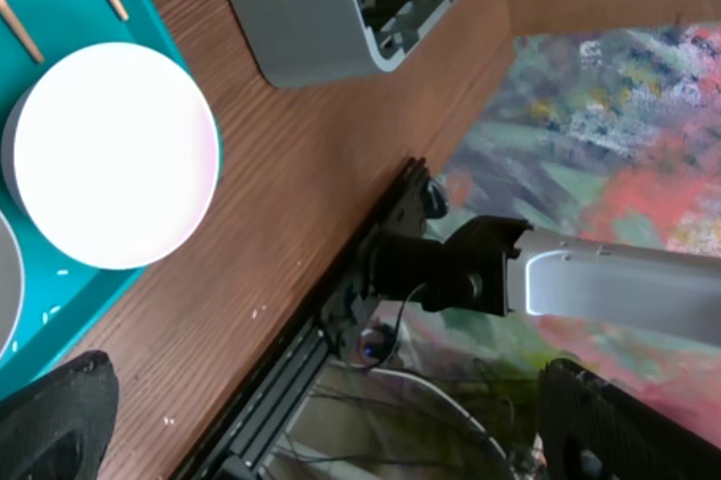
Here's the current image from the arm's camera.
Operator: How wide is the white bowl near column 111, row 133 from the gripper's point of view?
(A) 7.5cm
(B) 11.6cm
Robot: B
